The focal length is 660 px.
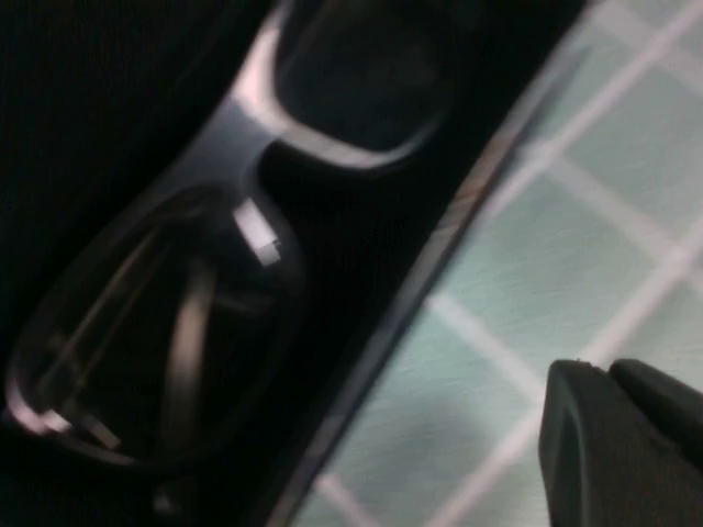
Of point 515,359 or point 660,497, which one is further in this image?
point 515,359

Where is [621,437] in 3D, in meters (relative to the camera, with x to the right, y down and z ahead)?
(0.034, 0.020, 0.083)

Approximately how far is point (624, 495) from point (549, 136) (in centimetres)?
12.7

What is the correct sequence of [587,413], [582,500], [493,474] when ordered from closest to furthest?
[582,500] → [587,413] → [493,474]

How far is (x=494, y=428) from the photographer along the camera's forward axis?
0.488ft

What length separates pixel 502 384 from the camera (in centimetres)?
15.3

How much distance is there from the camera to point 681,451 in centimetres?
8.0

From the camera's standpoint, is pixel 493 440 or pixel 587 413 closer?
pixel 587 413

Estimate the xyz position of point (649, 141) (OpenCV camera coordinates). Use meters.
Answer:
(0.081, -0.035, 0.178)

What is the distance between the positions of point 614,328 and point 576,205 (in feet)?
0.108

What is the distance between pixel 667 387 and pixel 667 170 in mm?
95

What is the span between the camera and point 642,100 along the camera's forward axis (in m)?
0.183

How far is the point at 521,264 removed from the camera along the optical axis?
0.164 meters

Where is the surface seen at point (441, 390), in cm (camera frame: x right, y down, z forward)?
(2.1, 2.7, 15.1)

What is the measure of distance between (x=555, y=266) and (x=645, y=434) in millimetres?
84

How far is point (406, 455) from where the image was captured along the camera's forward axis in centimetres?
14.6

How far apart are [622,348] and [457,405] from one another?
4.2 cm

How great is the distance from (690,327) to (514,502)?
0.060 metres

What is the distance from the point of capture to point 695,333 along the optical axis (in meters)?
0.159

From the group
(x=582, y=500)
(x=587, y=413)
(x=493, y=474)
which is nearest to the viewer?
(x=582, y=500)

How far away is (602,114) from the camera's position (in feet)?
0.592

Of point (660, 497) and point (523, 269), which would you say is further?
point (523, 269)

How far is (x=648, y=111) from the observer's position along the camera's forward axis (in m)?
0.182
